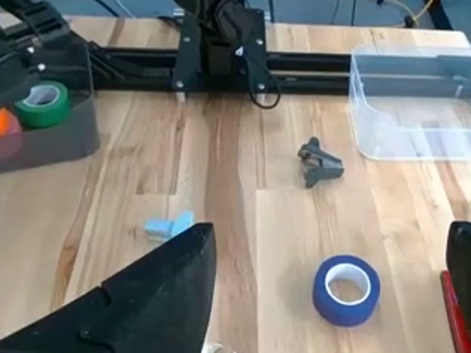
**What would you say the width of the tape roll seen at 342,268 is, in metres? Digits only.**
0.061

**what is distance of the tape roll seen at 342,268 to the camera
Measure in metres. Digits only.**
0.465

